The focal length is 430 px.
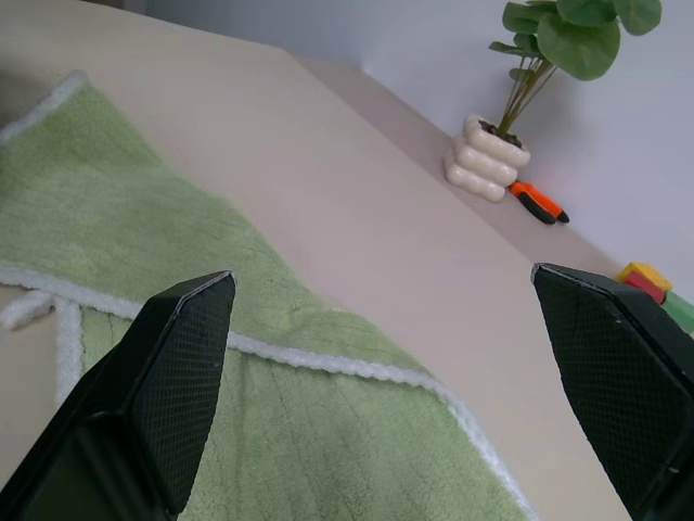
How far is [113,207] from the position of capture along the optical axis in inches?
10.74

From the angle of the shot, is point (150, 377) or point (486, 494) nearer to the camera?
point (150, 377)

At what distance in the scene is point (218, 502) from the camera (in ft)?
0.55

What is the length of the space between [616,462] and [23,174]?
322 mm

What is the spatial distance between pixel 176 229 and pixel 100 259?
5.4 centimetres

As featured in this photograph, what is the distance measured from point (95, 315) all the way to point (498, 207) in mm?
503

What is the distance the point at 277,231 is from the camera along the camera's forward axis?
321 millimetres

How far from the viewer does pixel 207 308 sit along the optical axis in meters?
0.09

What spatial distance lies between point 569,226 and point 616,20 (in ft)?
0.91

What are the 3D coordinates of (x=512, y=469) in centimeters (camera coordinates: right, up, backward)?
(9.4, -11.6, -23.5)

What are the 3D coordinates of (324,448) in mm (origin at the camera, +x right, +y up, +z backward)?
(-8, -89, -202)

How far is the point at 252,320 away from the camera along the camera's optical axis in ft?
0.80

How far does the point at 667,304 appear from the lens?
45.2 centimetres

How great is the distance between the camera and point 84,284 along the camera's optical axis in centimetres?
21.9

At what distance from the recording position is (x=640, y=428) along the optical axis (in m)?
0.07

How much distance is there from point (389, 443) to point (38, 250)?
0.21 metres

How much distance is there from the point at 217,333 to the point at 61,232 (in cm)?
20.2

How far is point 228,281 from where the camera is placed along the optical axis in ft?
0.34

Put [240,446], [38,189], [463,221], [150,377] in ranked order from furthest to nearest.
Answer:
[463,221]
[38,189]
[240,446]
[150,377]

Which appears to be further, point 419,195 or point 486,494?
point 419,195

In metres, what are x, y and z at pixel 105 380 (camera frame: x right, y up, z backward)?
(-0.034, -0.017, -0.060)

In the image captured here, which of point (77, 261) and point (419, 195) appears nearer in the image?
point (77, 261)

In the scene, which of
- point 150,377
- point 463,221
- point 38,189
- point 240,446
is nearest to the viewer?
point 150,377
